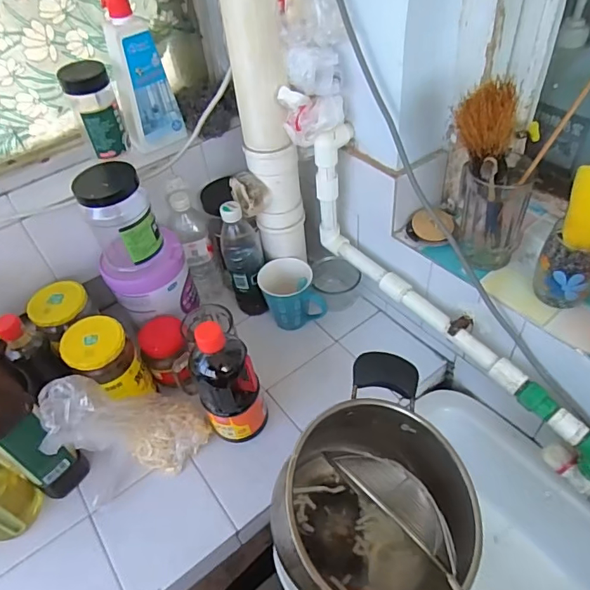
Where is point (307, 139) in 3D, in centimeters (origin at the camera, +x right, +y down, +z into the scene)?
(1.8, -22.1, 68.3)

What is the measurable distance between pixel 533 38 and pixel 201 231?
546 mm

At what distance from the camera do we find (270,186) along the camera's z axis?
28.64 inches

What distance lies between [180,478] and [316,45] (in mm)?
612

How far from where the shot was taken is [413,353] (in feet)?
2.671

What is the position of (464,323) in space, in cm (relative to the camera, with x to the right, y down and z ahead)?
(24.1, 4.0, 68.4)

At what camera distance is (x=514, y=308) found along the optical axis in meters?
0.613

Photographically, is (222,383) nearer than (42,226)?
Yes

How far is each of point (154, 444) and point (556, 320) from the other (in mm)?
563

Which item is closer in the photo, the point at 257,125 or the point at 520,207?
the point at 520,207

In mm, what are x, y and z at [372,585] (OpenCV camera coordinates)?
(86, 326, 538)

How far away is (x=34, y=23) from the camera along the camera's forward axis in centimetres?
65.2

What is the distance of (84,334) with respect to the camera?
64.8cm

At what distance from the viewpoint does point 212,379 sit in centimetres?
62.2

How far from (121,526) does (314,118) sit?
2.010 feet

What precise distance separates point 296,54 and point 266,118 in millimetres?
87

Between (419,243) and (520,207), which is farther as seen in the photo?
(419,243)

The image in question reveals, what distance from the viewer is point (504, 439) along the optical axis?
71.1 centimetres

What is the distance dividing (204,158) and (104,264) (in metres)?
0.240

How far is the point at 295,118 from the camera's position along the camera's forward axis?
648mm

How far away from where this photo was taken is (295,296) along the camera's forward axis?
79.3 cm

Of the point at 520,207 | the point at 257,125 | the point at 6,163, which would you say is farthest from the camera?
the point at 6,163

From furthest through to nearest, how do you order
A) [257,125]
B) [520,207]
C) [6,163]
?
[6,163], [257,125], [520,207]
